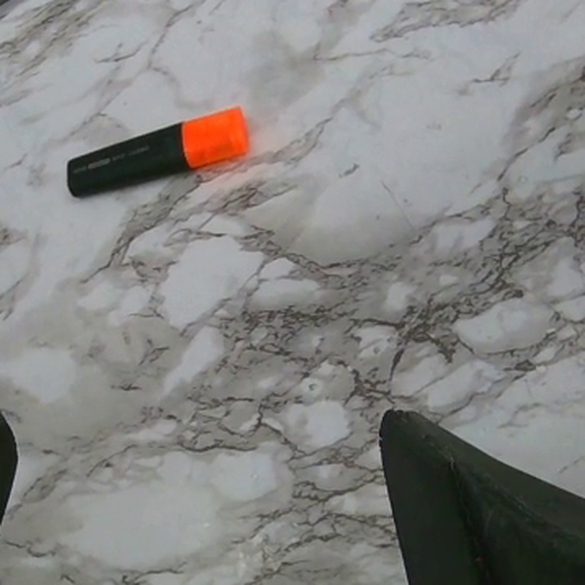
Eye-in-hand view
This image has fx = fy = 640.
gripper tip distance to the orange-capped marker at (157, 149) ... 234 millimetres
